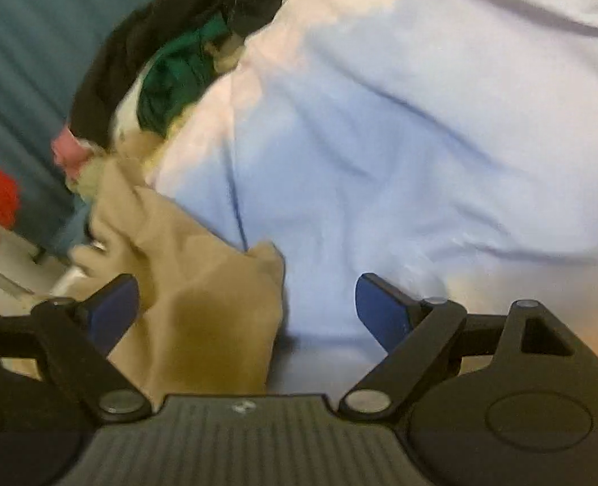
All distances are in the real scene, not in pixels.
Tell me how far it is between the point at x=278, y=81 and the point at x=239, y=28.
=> around 28.9 inches
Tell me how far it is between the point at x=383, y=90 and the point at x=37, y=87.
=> around 51.0 inches
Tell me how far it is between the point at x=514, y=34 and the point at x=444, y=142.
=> around 2.7 inches
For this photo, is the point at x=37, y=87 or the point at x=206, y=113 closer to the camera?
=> the point at x=206, y=113
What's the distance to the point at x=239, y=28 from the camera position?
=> around 34.6 inches
